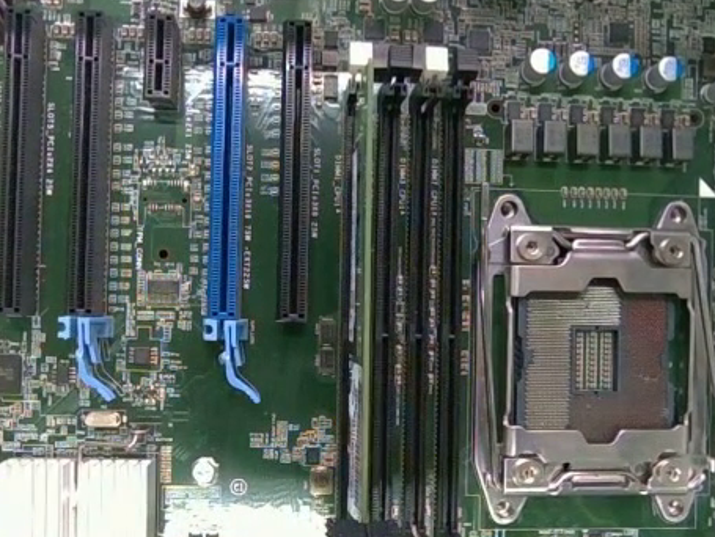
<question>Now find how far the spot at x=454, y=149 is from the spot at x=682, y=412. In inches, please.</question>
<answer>4.4 in</answer>
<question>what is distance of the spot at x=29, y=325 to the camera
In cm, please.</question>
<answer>18.4 cm</answer>
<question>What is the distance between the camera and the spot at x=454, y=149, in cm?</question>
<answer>20.0 cm</answer>
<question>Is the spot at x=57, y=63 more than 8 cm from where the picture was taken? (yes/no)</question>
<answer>yes</answer>
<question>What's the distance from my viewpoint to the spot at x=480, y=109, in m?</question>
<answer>0.204 m</answer>
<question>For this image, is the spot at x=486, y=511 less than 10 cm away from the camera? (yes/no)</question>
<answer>no</answer>
